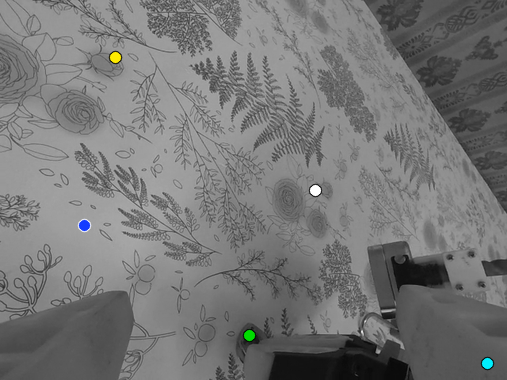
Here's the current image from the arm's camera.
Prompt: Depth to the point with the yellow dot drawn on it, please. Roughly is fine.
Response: 20cm

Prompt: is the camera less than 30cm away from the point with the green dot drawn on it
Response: yes

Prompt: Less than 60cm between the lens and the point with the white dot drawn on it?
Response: yes

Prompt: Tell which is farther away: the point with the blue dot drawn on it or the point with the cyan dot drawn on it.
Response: the point with the blue dot drawn on it

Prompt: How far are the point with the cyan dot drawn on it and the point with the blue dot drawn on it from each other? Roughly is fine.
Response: 18cm

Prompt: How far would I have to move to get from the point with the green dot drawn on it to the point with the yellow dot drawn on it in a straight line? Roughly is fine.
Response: 21cm

